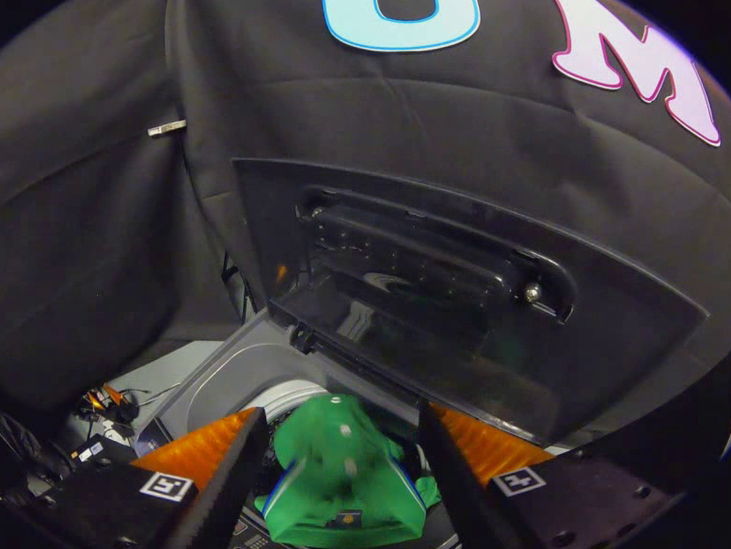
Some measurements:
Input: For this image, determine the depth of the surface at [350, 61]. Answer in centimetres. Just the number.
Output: 41.7
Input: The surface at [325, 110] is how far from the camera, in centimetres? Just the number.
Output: 50.9
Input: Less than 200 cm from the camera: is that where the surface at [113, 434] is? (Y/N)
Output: Y
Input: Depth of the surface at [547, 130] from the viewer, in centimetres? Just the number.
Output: 36.0
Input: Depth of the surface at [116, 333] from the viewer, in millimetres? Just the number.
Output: 811
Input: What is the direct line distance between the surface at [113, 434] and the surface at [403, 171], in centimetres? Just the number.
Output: 132.9
